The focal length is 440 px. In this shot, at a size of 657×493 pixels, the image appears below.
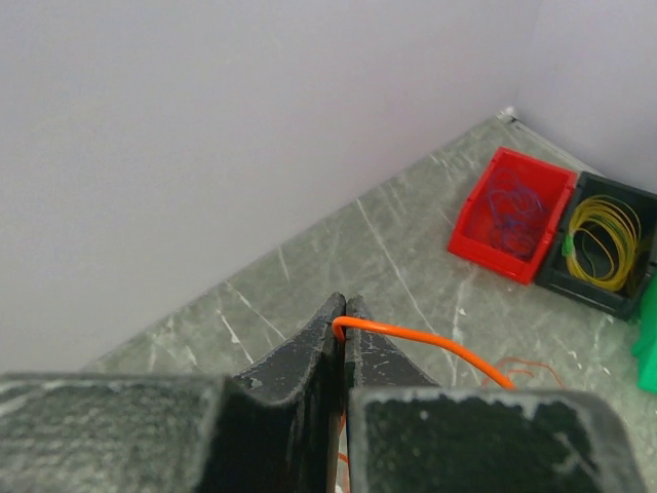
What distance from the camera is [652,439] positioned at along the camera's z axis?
0.47 m

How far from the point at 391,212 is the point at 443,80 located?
8.55 inches

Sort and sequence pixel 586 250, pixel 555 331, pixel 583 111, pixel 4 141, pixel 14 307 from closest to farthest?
1. pixel 4 141
2. pixel 14 307
3. pixel 555 331
4. pixel 586 250
5. pixel 583 111

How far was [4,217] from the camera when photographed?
0.43 m

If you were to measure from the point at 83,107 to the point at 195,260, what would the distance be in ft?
0.80

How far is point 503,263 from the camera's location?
580 mm

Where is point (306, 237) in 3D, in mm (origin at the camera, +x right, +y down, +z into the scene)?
(-33, -13, 690)

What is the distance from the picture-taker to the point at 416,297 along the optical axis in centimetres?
60.9

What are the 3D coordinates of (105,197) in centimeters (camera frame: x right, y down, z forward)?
(-23.0, -5.0, 47.8)

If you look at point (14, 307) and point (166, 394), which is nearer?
point (166, 394)

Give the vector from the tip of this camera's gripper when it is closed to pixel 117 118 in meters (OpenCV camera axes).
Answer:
(-0.205, -0.139, 0.285)

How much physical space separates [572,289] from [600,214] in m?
0.15

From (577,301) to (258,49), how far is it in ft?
1.67

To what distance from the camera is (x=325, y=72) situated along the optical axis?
1.757 feet

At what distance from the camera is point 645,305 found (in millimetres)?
530

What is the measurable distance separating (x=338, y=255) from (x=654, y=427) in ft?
1.48

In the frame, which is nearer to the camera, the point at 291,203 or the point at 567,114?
the point at 291,203

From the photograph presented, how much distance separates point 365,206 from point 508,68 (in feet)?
1.16

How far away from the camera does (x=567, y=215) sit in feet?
1.87

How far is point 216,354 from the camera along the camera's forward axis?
1.948ft

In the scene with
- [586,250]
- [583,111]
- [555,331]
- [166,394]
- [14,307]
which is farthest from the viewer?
[583,111]

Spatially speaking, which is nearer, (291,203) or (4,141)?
(4,141)

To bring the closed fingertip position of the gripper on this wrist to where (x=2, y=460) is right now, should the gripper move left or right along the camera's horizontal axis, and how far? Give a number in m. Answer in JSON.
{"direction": "left", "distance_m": 0.029}

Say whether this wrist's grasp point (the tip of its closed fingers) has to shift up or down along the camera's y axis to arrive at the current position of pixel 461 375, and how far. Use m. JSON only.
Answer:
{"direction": "down", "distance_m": 0.142}

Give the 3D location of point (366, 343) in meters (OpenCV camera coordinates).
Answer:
(0.009, 0.021, 0.097)

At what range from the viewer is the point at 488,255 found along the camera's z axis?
1.929 feet

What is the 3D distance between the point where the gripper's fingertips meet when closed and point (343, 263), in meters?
0.51
